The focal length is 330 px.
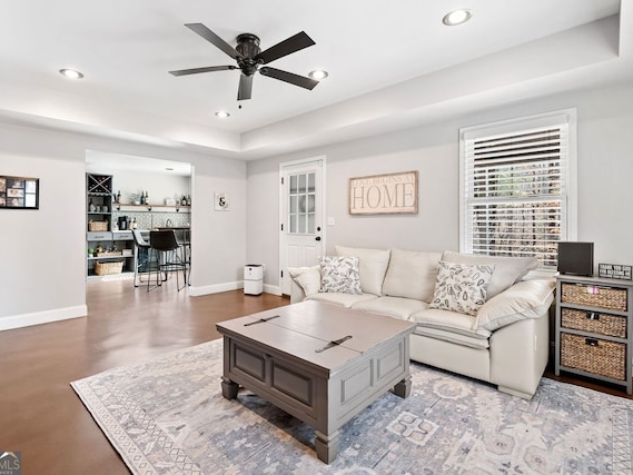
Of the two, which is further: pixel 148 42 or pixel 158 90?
pixel 158 90

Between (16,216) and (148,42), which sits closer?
(148,42)

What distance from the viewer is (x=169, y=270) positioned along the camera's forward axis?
7716 mm

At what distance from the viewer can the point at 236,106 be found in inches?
160

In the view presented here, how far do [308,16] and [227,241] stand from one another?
13.6 ft

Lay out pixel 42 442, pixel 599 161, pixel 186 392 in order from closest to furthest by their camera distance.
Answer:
pixel 42 442 < pixel 186 392 < pixel 599 161

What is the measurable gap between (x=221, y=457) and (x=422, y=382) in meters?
1.56

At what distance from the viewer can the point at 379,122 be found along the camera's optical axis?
146 inches

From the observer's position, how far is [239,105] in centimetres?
395

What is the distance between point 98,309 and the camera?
4.47 meters

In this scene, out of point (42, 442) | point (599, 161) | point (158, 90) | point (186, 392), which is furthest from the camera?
point (158, 90)

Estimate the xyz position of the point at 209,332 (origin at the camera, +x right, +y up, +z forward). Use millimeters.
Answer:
(-1192, -1052, 3632)

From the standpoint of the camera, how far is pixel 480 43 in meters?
2.70

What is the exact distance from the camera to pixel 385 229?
4.16 meters

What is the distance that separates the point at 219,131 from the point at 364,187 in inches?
95.7

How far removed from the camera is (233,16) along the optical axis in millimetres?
2292

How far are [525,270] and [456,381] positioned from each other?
1136 mm

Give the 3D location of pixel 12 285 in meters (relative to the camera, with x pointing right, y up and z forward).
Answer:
(-3.51, -0.55, 3.69)

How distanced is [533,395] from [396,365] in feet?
3.33

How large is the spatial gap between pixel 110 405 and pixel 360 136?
3.76 meters

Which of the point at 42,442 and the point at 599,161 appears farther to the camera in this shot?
the point at 599,161

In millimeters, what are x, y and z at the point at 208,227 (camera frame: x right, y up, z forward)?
(-1836, 170, 5536)

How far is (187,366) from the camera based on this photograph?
2743 mm
